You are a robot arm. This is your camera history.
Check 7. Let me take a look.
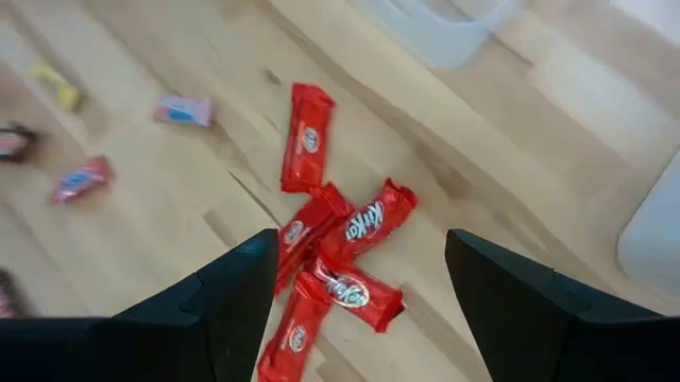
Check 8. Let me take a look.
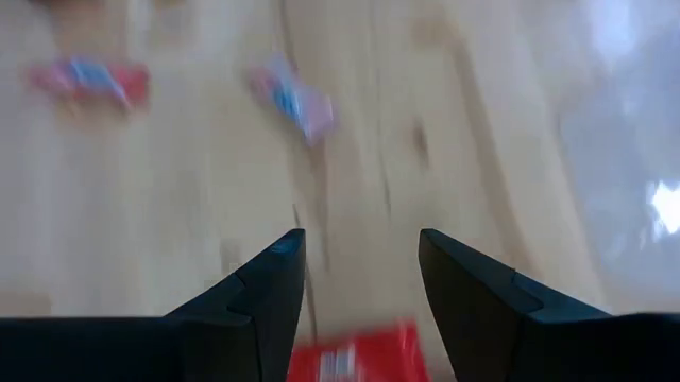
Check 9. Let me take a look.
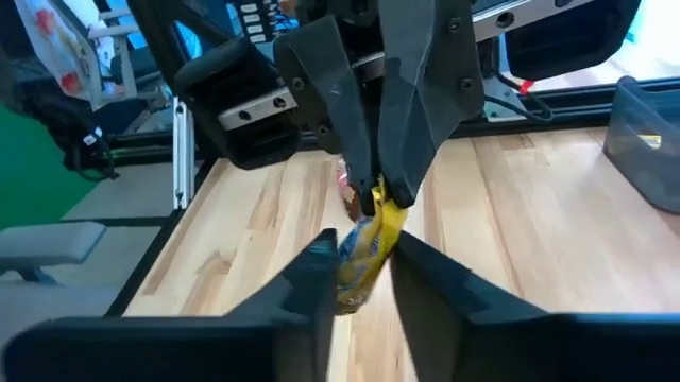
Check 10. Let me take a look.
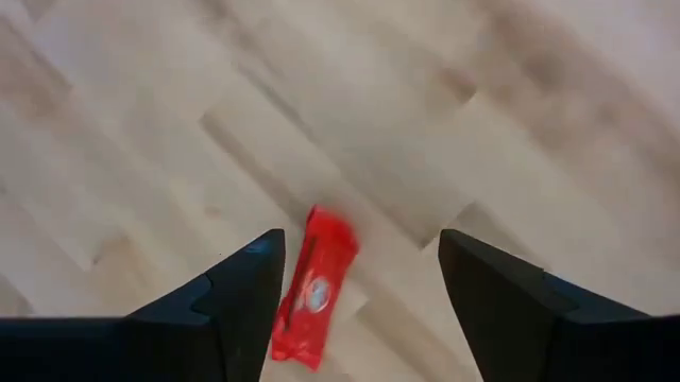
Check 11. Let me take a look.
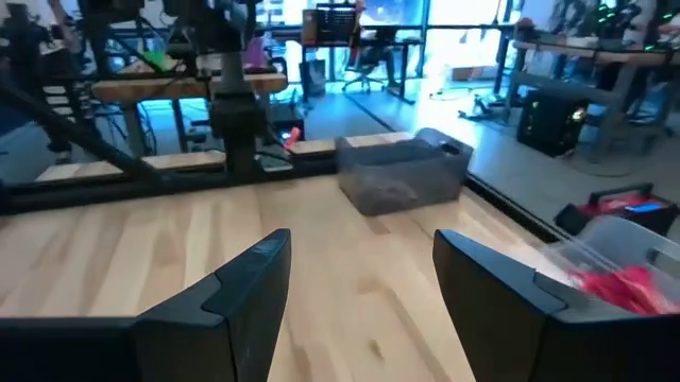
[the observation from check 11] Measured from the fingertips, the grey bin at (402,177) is 15 inches away.
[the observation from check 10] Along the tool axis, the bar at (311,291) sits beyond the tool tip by 3 inches.
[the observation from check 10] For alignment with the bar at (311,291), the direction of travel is left.
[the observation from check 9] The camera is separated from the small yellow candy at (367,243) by 4 inches.
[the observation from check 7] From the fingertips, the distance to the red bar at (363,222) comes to 6 inches.
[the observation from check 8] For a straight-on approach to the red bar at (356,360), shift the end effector 0 inches to the left and 3 inches down.
